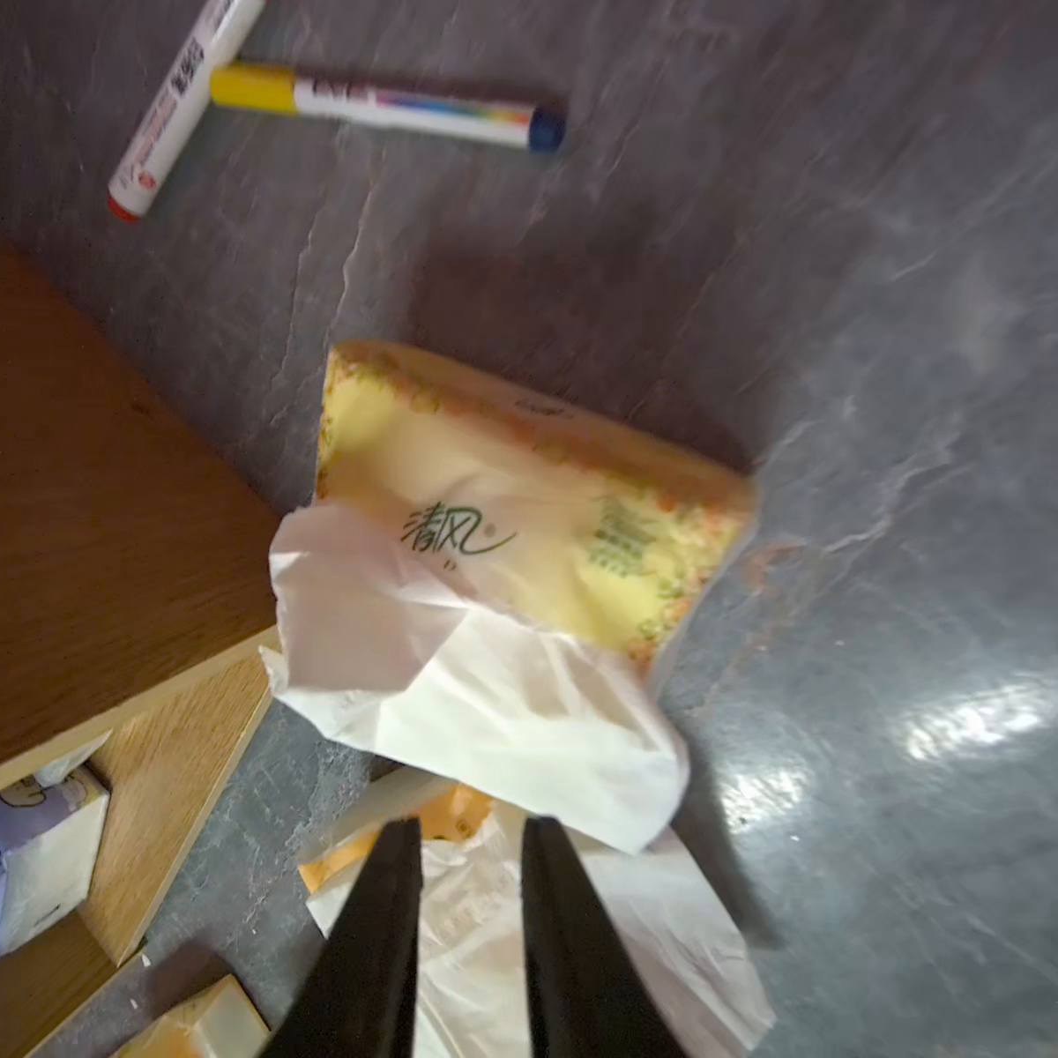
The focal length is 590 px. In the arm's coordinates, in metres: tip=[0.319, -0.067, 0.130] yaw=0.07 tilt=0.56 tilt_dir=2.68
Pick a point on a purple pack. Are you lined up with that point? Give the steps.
Purple pack: pixel (20, 853)
Spot straight below the gripper: (572, 708)
Error right in the picture ≈ -0.279 m
Error up in the picture ≈ -0.143 m
Picture right, in the arm's axes = (cos(yaw), sin(yaw)) = (cos(0.07), sin(0.07)) = (0.998, 0.070)
Picture up, in the arm's axes = (-sin(yaw), cos(yaw)) = (-0.070, 0.998)
Move = error right × picture right + error up × picture up = -0.279 × (0.998, 0.070) + (-0.143) × (-0.070, 0.998) = (-0.268, -0.162) m
Target = tip + move = (0.319, -0.067) + (-0.268, -0.162) = (0.051, -0.229) m
Distance to move = √((-0.268)² + (-0.162)²) = 0.313 m
Lined up (within 0.02 m)? 0.313 ≥ 0.02, so no
